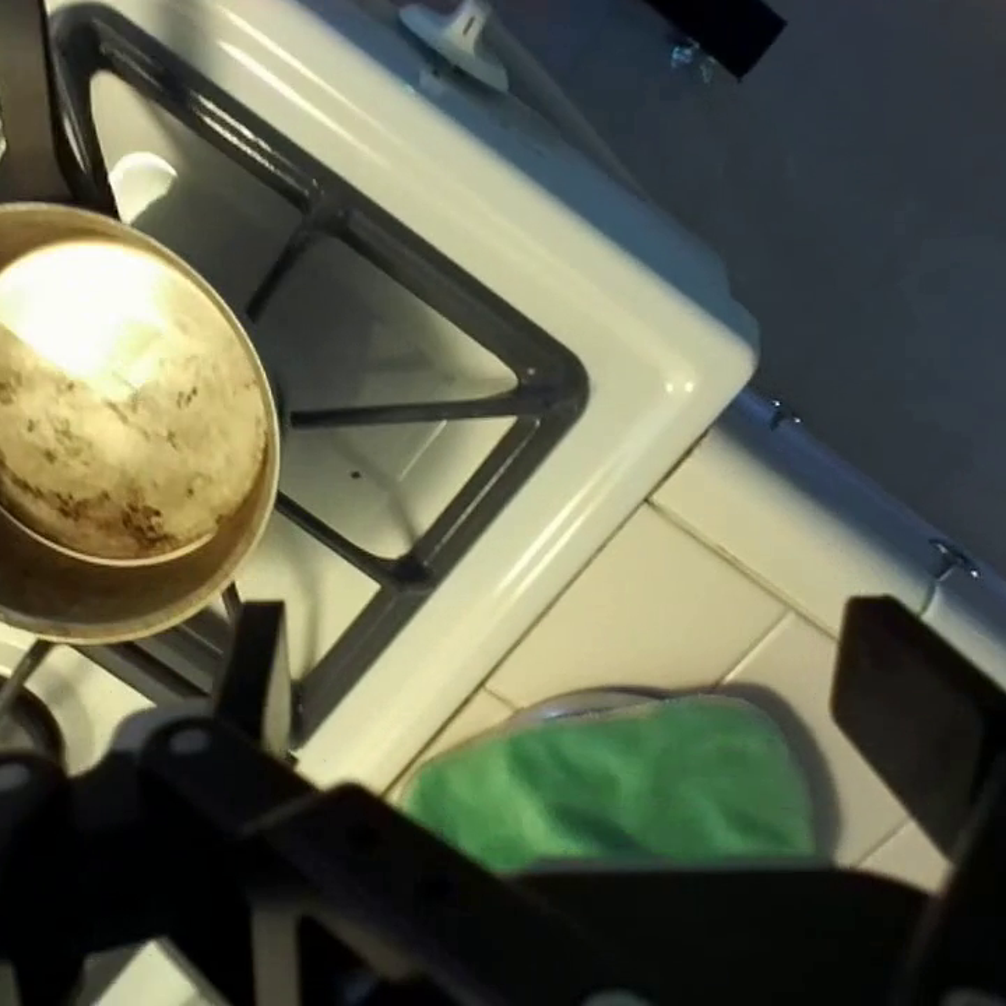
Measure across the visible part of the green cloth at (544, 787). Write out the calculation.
True span: about 17.2 cm
Endpoints: (405, 796), (803, 773)
Apparent span = sqrt((803 - 405)^2 + (796 - 773)^2) = 399 px
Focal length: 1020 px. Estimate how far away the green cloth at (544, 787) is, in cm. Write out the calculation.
Depth = focal length * true span / apparent span = 1020 * 17.2 / 399 = 44.0 cm
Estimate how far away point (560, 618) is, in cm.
46.1
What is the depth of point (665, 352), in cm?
41.5
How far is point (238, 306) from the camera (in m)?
0.44
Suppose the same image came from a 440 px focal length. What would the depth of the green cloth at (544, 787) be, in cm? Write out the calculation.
Depth = focal length * true span / apparent span = 440 * 17.2 / 399 = 19.0 cm
